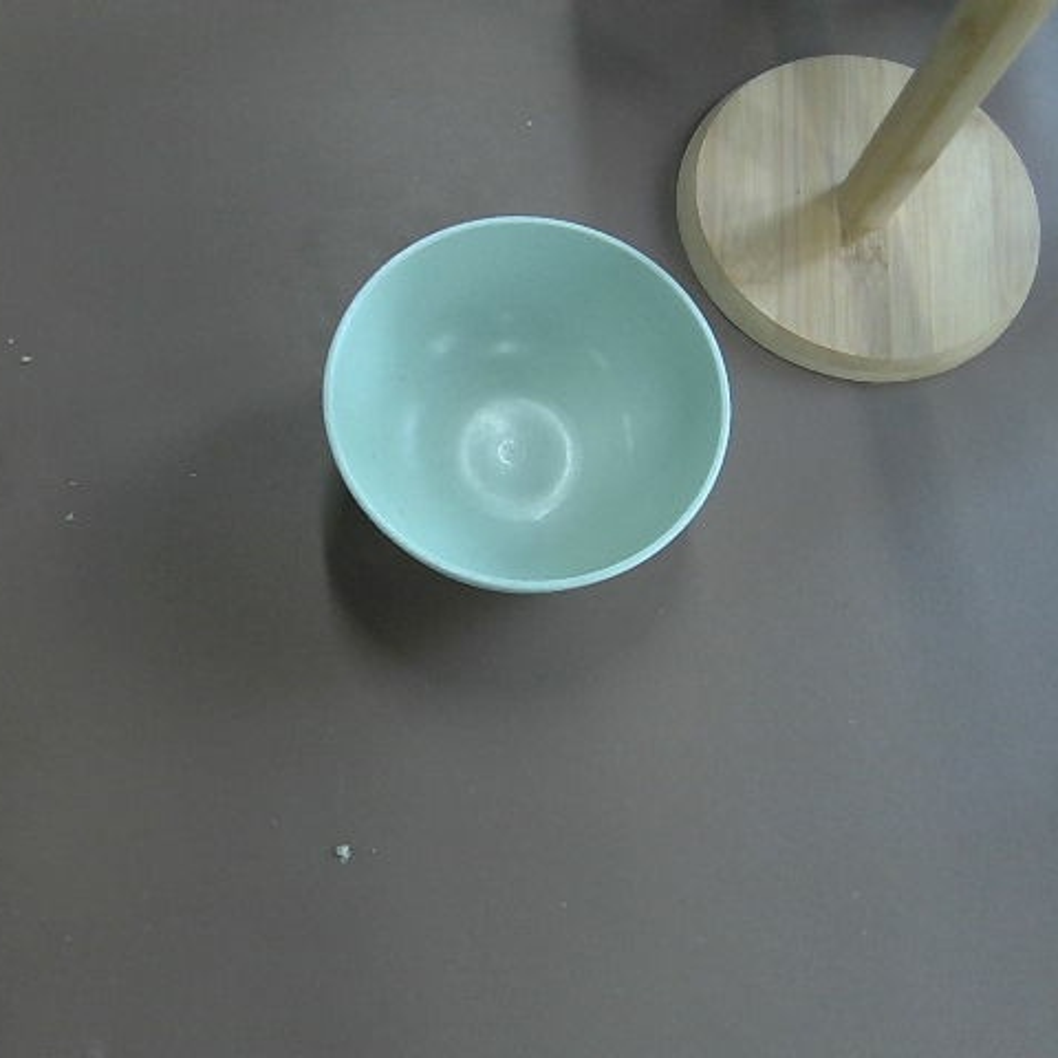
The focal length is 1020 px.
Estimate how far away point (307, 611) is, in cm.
36.7
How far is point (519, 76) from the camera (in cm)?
44.0
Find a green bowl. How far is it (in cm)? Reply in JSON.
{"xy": [527, 391], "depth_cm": 38.0}
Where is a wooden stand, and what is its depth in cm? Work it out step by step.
Position in the image: (860, 210)
Edge pixels: (683, 172), (1032, 195)
Size in pixels = √((1032 - 683)² + (195 - 172)²) = 350 px
Physical size ≈ 14.6 cm
Distance from the camera = focal length × physical size / size in pixels = 1020 × 14.6 / 350 = 42.5 cm
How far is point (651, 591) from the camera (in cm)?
37.5
